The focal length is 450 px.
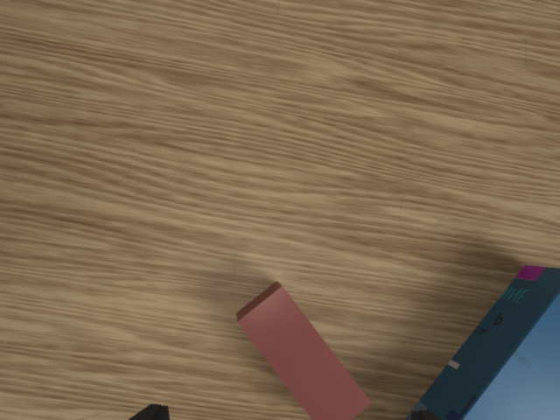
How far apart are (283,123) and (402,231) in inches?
3.77

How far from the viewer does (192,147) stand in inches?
10.15

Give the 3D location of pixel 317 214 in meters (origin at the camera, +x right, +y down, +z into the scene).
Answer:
(0.022, 0.003, 0.263)

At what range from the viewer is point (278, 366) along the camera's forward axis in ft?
0.738

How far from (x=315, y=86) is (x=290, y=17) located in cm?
4.4

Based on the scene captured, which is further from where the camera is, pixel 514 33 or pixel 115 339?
pixel 514 33

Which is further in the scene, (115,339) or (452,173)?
(452,173)

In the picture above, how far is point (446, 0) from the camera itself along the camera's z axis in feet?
0.921

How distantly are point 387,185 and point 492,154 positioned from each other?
0.070 meters

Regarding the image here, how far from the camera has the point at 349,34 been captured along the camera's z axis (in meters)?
0.272

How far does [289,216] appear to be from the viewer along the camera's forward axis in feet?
0.856

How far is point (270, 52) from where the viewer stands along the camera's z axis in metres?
0.266

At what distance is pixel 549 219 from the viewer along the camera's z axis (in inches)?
10.93

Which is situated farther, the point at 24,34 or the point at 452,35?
the point at 452,35

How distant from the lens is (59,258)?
0.246 m

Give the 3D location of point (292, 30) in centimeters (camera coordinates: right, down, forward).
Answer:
(0.8, -10.8, 26.9)

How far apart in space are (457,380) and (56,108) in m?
0.269

